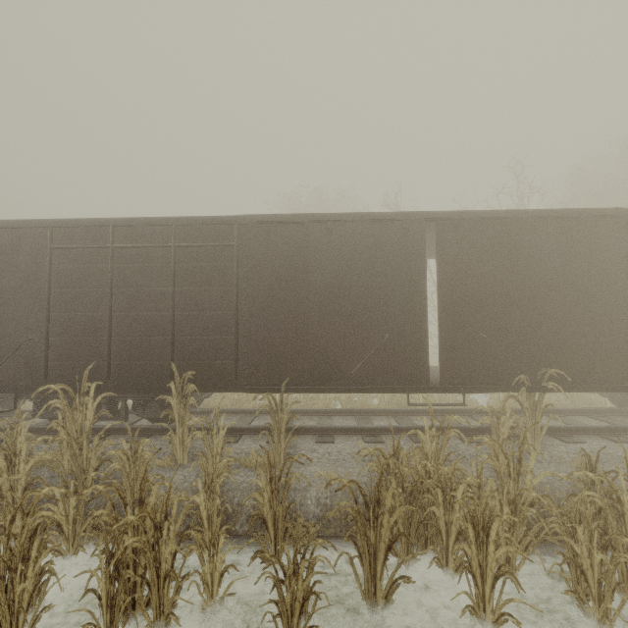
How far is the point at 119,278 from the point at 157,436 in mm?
3629

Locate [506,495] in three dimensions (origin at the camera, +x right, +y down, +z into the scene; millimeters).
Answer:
(2706, 2540, 4406)

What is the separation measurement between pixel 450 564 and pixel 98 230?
852cm

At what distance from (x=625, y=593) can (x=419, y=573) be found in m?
2.30

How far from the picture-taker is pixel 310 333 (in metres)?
6.42

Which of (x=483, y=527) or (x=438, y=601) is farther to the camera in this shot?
(x=438, y=601)

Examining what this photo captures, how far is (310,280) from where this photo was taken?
6480mm

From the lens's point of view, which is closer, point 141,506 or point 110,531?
point 110,531

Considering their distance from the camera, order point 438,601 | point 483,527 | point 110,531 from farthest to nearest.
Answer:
point 438,601
point 483,527
point 110,531

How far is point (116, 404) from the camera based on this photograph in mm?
7086

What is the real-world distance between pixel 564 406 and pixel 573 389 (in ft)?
18.4

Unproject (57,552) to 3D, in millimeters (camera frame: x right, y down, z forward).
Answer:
(-3543, 3299, 4336)

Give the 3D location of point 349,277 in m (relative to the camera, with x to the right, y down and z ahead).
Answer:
(0.74, -0.76, 6.46)

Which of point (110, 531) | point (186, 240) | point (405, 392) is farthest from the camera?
point (186, 240)

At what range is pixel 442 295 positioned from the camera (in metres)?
6.39

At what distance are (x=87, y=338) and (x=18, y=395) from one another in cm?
246

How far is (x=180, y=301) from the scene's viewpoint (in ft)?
21.5

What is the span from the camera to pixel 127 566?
11.1ft

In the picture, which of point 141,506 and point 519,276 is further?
point 519,276

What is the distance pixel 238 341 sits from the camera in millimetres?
6477

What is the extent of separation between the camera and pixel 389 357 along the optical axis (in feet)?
20.9

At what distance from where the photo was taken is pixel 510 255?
6398mm

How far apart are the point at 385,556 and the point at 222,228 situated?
6.15 m
